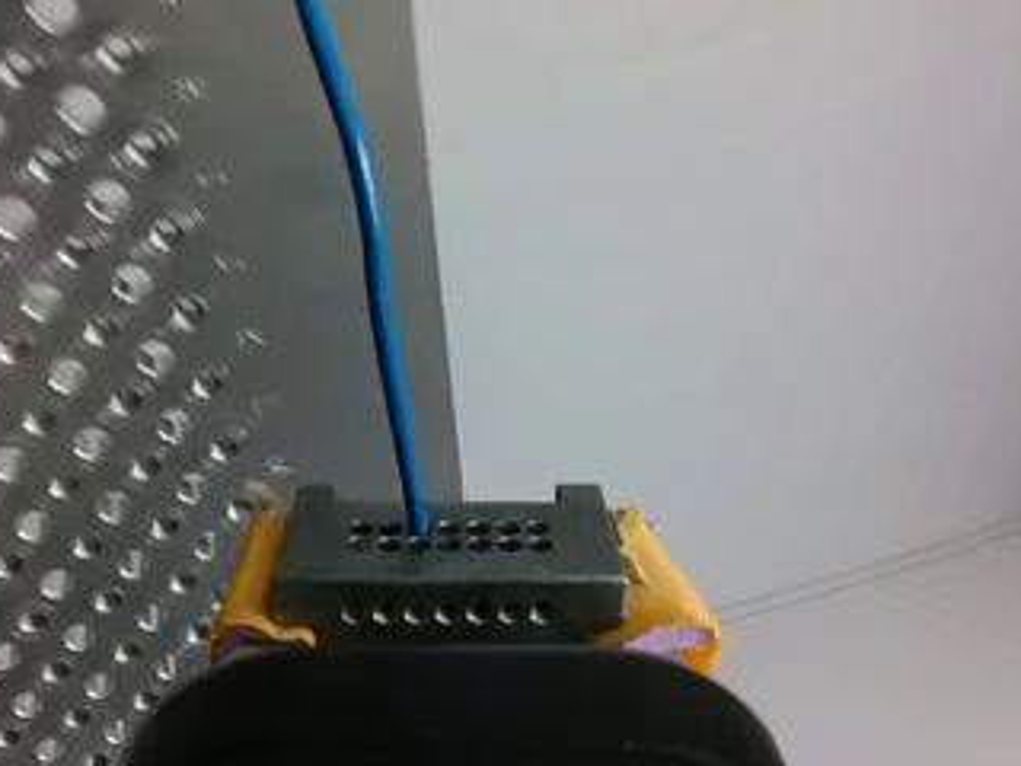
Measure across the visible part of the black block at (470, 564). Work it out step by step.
True span ≈ 3.9 cm
Edge pixels: (279, 564), (623, 564)
Span in the image = 623 - 279 = 344 px
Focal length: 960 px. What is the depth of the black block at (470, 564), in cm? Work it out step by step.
Depth = focal length × true span / span in the image = 960 × 3.9 / 344 = 10.9 cm
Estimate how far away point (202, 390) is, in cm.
23.9
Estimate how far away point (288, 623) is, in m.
0.11
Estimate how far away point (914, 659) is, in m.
1.24
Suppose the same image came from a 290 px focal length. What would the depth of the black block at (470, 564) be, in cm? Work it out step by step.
Depth = focal length × true span / span in the image = 290 × 3.9 / 344 = 3.3 cm
